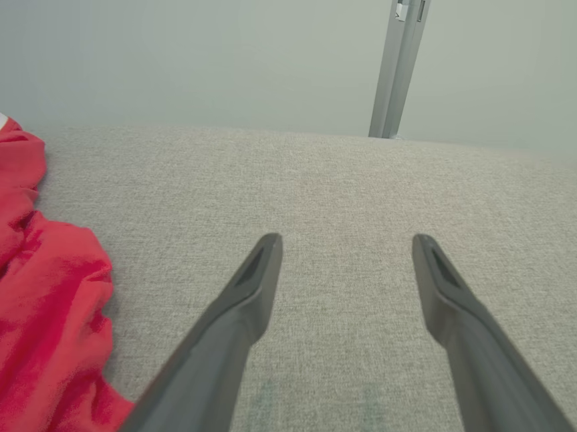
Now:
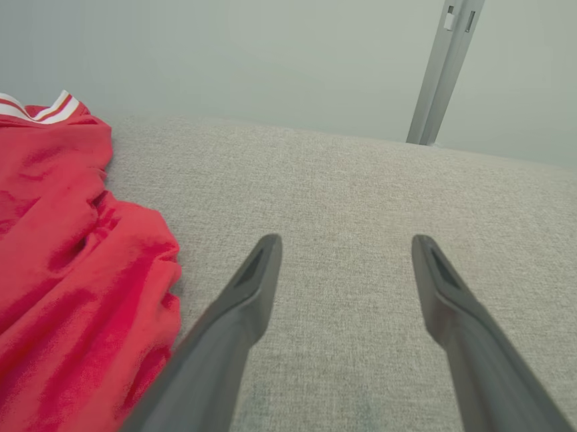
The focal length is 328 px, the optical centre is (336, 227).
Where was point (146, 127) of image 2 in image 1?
[85, 139]
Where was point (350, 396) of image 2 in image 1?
[296, 403]
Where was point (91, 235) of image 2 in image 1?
[14, 260]
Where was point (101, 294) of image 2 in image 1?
[22, 322]
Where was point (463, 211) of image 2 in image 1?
[415, 202]
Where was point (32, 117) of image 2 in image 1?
out of view
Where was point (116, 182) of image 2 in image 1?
[48, 200]
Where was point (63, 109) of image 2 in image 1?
out of view
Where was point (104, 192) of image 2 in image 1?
[33, 212]
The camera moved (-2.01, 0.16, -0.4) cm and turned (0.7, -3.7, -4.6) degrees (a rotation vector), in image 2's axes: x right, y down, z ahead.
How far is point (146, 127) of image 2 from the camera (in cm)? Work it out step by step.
Match in image 1: (85, 139)
Lens distortion: too large to triangulate
Estimated depth ≈ 29.5 cm
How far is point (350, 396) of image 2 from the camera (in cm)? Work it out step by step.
Match in image 1: (296, 403)
Lens distortion: small
Without the rotation = (296, 403) rotated by (-0.7, 3.7, 4.6) degrees = (303, 404)
Shift in x = 303 - 350 = -47 px
Pixels from centre = 303 - 336 = -33 px
Depth = (focal length × move right - pixels from centre × move ahead) / shift = (328 × (-2.01) - (-33) × (-0.4)) / (-47) = (-659.28 - 13.2) / (-47) = -672.48 / (-47) = 14.3 cm
